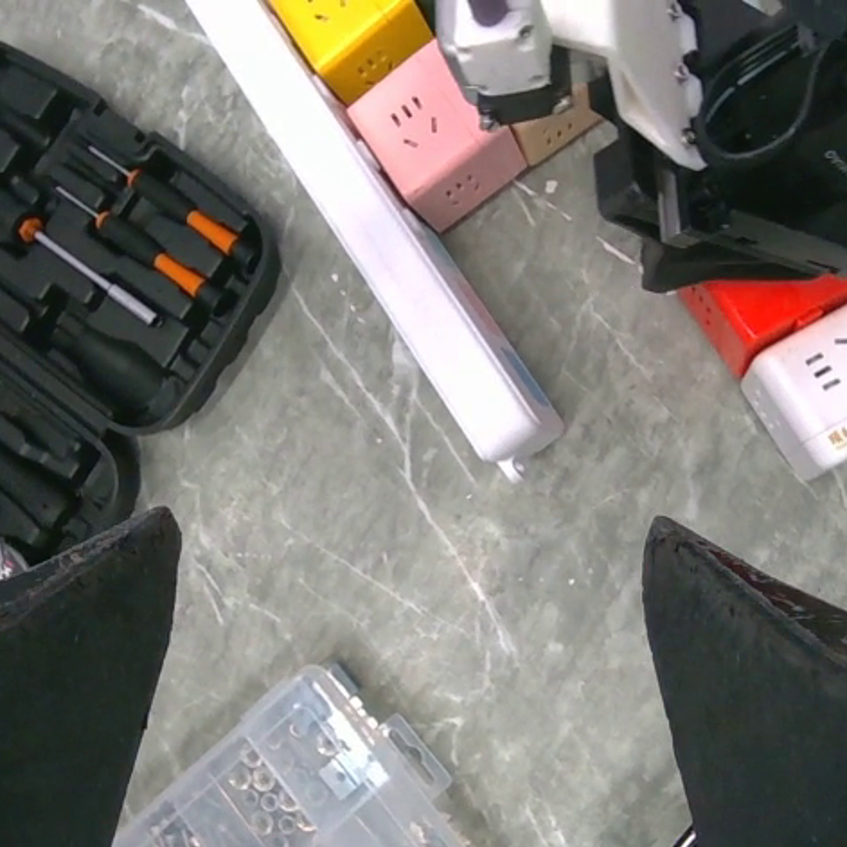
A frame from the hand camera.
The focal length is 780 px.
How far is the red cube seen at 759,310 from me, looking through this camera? 329 mm
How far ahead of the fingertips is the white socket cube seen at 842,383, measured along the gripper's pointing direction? 143 mm
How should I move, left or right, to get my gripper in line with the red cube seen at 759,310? Right
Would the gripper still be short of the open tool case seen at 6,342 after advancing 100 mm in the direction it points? Yes
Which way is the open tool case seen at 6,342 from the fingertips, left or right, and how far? Left by 244 mm
